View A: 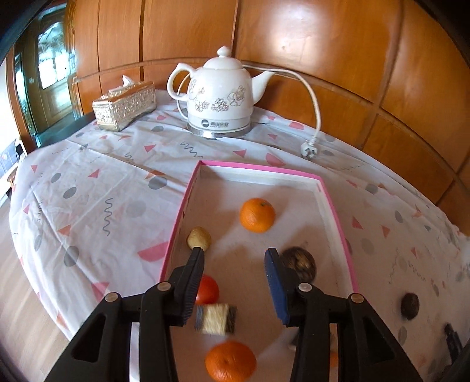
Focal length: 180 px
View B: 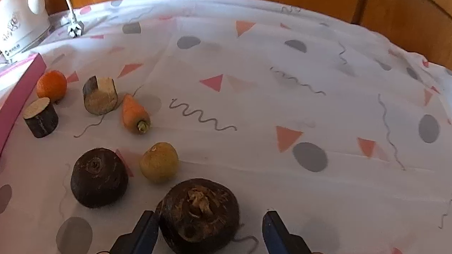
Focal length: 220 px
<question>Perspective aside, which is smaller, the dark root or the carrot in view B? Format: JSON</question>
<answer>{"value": "carrot"}</answer>
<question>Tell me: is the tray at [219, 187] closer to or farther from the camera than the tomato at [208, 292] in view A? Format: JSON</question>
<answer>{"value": "farther"}</answer>
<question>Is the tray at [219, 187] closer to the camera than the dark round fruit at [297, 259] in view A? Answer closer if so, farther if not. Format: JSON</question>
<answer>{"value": "farther"}</answer>
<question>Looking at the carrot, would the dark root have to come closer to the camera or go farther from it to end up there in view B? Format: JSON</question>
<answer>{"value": "farther"}</answer>
